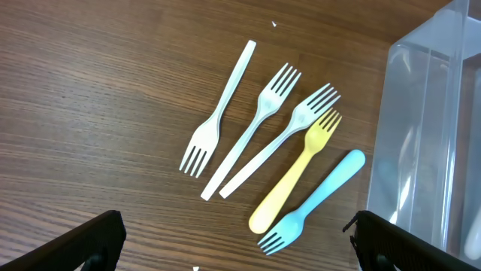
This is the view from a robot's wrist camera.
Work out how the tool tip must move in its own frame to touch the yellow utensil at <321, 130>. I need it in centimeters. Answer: 9.2 cm right, 4.4 cm down, 18.2 cm forward.
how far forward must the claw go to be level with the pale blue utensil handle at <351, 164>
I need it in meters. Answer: 0.163 m.
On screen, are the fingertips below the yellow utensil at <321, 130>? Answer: Yep.
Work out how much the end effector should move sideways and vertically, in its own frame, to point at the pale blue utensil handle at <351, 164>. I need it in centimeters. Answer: 12.6 cm right, 7.8 cm down.
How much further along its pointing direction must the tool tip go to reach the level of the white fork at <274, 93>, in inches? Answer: 7.8 in.
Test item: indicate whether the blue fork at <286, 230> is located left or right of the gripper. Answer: Right.
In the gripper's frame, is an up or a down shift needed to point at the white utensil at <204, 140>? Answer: Down.
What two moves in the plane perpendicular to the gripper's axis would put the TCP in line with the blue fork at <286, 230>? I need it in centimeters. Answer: 4.8 cm right, 12.4 cm down.
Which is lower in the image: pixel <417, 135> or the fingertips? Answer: The fingertips.
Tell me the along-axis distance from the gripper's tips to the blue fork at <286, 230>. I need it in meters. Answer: 0.110 m.
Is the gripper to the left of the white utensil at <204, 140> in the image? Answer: Nope.
